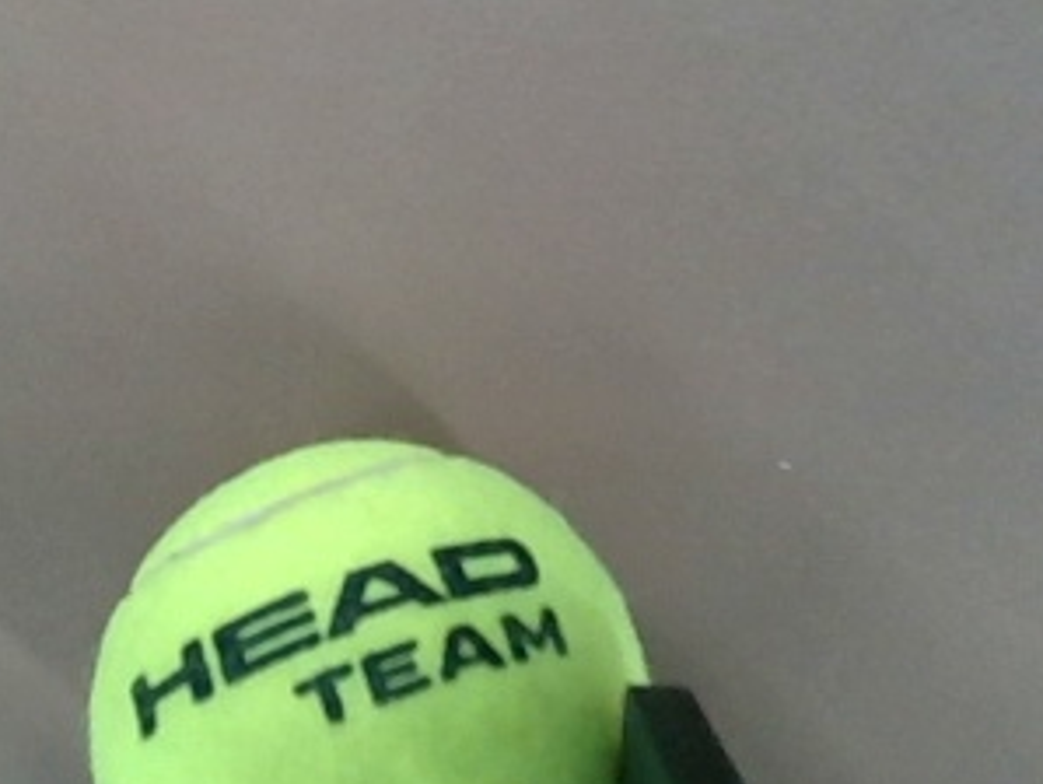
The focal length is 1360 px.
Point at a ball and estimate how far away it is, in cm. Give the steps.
Location: (365, 663)
Edges: (94, 696), (617, 772)
Apparent span = sqrt((617 - 94)^2 + (772 - 696)^2) = 528 px
Actual span: about 5.8 cm
Distance from the camera = focal length * actual span / apparent span = 1360 * 5.8 / 528 = 14.9 cm
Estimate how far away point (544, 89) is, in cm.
17.9
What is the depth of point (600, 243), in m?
0.181
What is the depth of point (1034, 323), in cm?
17.5
